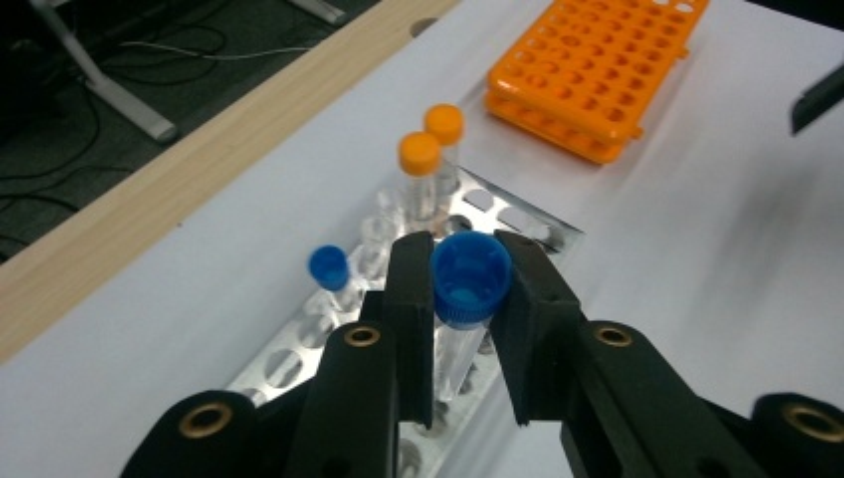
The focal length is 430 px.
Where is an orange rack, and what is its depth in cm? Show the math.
Location: (586, 68)
Endpoints: (533, 24), (658, 86)
Size in the image = √((658 − 533)² + (86 − 24)²) = 140 px
True size ≈ 12.2 cm
Distance from the camera = focal length × true size / size in the image = 430 × 12.2 / 140 = 37.5 cm
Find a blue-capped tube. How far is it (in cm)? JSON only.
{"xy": [468, 285], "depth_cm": 10.0}
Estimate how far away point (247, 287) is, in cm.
30.9
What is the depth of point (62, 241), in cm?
35.5
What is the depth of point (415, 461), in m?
0.189
